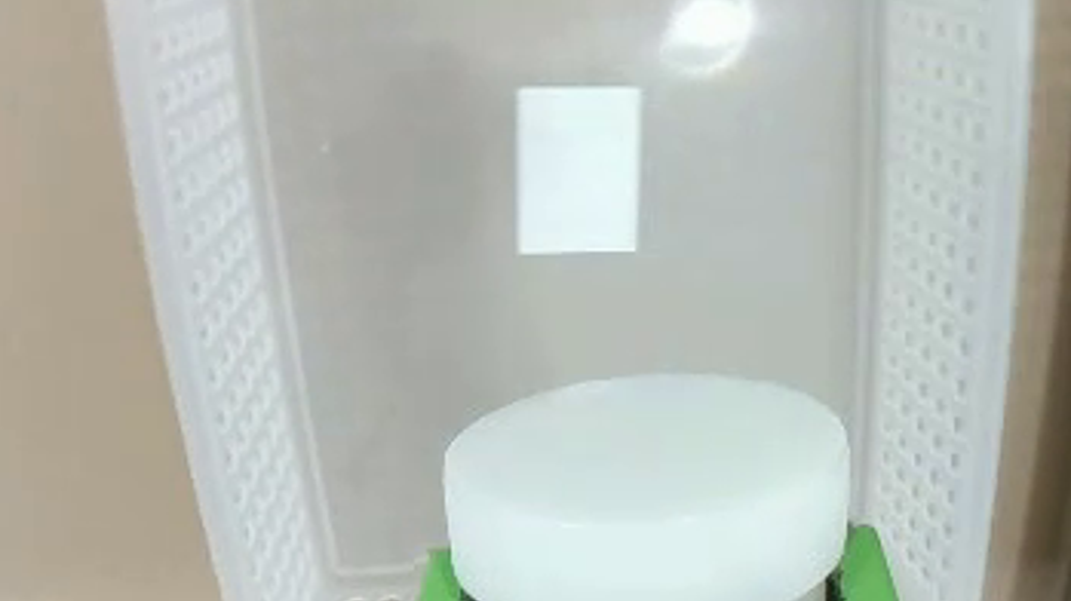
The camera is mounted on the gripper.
What's the grasp width for the small white label at (578, 176), in cm? -> 3.6
What's the camera depth reading for the small white label at (578, 176), in cm? -> 32.3
